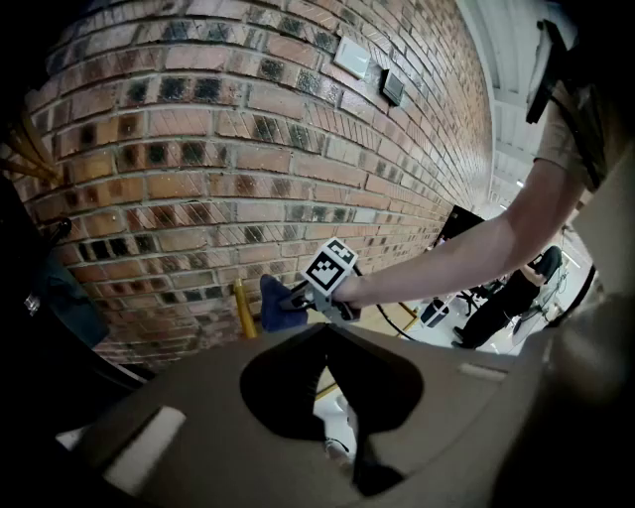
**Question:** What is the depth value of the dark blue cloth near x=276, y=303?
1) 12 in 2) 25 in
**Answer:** 1)

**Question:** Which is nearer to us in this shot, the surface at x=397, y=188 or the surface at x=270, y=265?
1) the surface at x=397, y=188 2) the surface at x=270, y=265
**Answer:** 2)

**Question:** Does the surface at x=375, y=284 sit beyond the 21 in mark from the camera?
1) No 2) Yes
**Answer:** 1)

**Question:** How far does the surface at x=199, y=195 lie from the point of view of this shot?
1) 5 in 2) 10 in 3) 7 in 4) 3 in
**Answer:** 2)

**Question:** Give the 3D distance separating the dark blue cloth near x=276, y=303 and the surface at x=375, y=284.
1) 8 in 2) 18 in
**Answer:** 1)

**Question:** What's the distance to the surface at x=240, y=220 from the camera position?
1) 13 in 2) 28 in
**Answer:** 1)

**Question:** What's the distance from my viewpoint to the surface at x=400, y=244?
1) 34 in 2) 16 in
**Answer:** 1)

